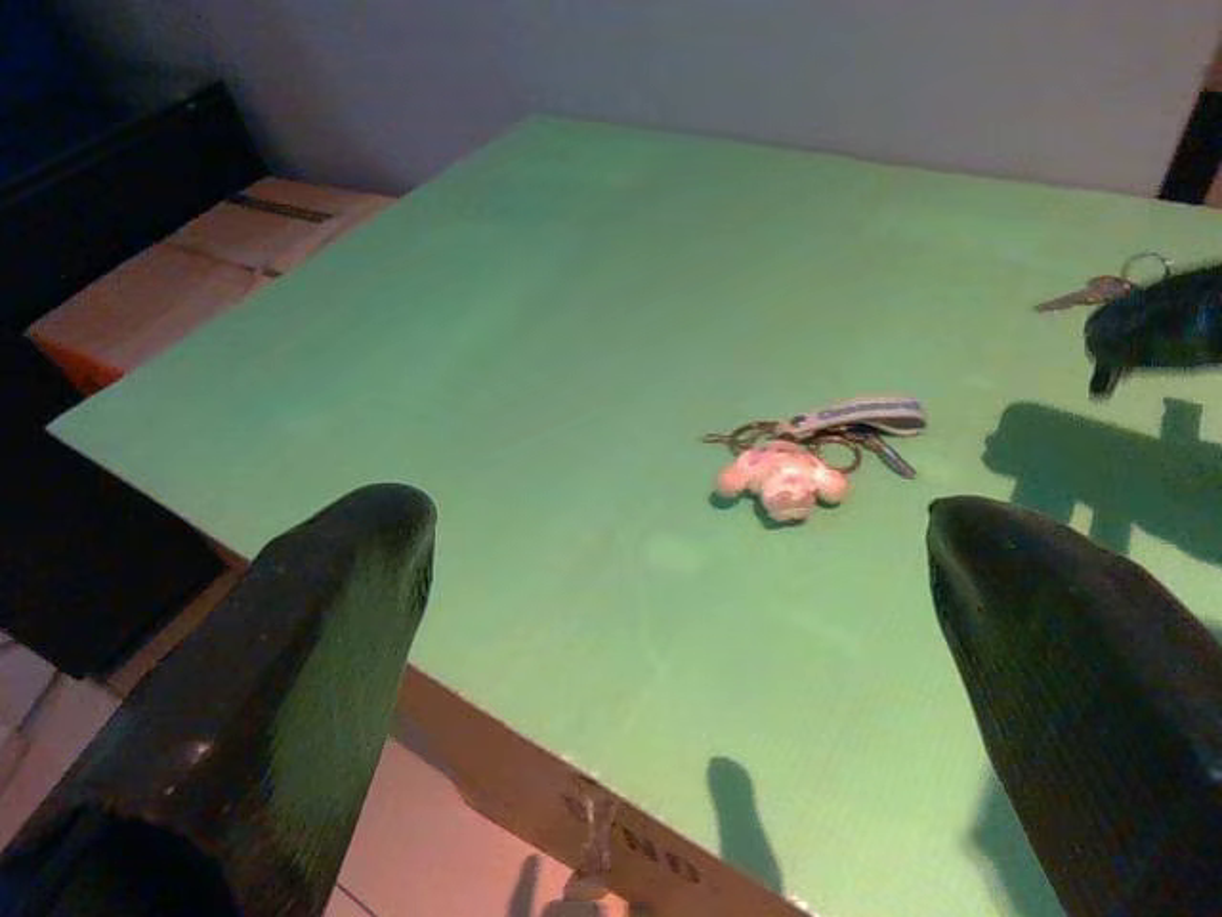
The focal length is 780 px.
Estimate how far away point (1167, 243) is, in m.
0.433
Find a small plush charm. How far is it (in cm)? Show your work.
Position in the image: (778, 469)
Opposite edges: (735, 459), (832, 503)
Span in the image = sqrt((832 - 735)^2 + (503 - 459)^2) = 107 px
Actual span ≈ 4.5 cm
Depth = focal length * actual span / span in the image = 780 * 4.5 / 107 = 32.8 cm
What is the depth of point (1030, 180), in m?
0.500
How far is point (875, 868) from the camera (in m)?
0.234
